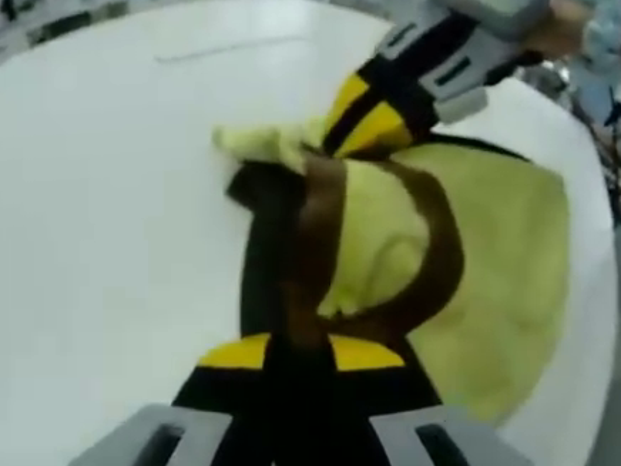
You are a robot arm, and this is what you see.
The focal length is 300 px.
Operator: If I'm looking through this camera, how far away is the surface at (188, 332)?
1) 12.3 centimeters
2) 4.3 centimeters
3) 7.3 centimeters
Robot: 1
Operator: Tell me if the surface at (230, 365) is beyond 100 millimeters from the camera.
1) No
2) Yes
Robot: 1
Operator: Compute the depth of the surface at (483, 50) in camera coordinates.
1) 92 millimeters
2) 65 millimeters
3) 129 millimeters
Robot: 3
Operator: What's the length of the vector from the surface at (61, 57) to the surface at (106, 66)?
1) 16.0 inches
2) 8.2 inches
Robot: 2
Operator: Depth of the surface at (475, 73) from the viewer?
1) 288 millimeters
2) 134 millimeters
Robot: 2
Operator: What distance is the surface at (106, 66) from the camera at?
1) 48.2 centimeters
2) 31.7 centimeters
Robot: 2
